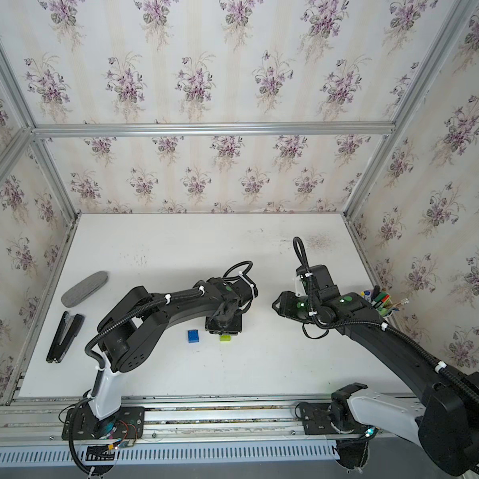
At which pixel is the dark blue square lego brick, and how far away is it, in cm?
(193, 334), 87.7 cm
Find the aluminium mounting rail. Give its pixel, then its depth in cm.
(18, 422), 75.1 cm
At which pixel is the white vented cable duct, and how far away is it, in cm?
(129, 455), 69.8 cm
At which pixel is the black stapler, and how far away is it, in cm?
(71, 323), 88.7 cm
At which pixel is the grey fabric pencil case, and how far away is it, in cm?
(82, 288), 95.2 cm
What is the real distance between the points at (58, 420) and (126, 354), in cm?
41.3
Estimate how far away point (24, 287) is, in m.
0.949
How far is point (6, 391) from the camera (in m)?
0.825
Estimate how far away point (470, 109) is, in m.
0.736
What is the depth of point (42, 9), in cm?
73.3
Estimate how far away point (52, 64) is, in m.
0.826
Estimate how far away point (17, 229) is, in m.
0.914
